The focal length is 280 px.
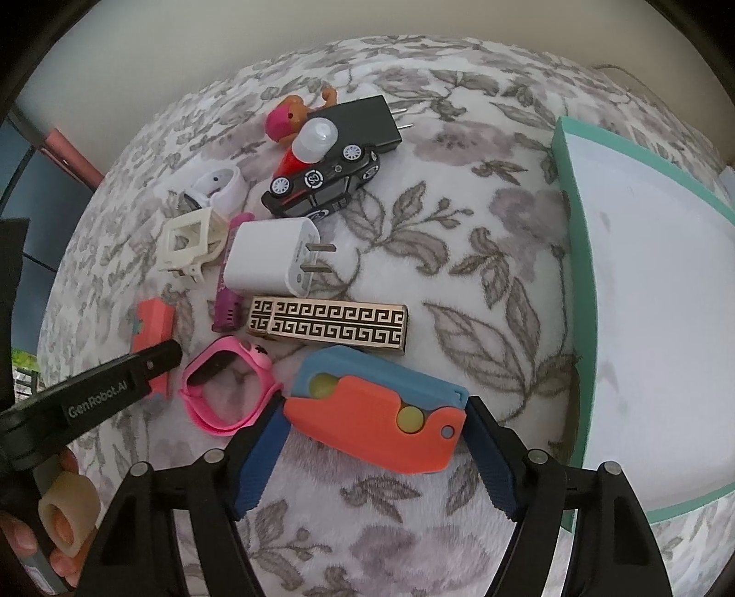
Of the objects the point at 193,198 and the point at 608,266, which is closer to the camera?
the point at 608,266

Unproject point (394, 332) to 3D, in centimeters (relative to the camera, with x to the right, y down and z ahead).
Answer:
(0.9, 0.3, 11.8)

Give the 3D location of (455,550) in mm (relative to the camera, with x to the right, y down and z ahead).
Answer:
(39, 107, 97)

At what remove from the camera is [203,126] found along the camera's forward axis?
0.262 m

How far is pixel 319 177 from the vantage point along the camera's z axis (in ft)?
0.445

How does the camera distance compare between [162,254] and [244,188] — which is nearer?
[162,254]

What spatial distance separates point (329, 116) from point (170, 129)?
0.429 m

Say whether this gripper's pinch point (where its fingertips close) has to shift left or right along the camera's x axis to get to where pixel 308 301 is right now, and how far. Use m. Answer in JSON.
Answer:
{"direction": "left", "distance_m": 0.031}

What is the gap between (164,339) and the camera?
15.3 cm

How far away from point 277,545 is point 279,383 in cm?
9.3

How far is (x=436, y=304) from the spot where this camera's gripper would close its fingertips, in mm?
55

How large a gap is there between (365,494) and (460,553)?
0.057m

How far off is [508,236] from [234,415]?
177 millimetres

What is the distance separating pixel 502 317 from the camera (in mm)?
124

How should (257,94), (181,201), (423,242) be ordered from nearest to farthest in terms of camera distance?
1. (423,242)
2. (181,201)
3. (257,94)

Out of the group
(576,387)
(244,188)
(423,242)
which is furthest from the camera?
(244,188)

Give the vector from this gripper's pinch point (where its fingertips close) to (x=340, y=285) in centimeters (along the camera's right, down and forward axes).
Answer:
(-1.8, -5.6, 1.6)

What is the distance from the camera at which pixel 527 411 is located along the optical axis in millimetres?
110

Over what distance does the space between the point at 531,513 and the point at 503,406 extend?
70 mm

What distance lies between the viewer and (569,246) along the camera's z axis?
12.5cm

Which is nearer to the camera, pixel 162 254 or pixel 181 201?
pixel 162 254

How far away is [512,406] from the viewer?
0.112 metres

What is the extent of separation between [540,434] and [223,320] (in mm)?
173

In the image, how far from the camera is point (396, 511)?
0.110 metres

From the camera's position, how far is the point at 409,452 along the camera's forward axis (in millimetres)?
95

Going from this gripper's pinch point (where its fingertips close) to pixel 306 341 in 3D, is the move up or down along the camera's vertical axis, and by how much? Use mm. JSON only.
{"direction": "up", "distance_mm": 28}

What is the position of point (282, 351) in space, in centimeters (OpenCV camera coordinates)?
(-4.7, 1.4, 14.2)
